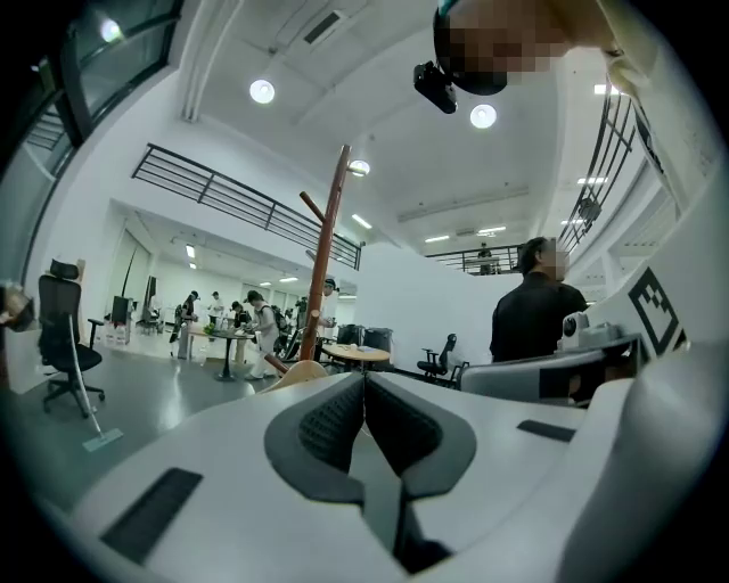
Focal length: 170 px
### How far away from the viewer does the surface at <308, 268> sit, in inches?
181.5 in

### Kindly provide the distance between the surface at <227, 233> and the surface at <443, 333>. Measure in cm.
537.7 cm

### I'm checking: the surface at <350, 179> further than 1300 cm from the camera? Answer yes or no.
No

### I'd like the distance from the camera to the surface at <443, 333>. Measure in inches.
153.6 in

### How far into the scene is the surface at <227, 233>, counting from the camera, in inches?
116.9 in

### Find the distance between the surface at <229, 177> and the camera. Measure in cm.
297.1 cm

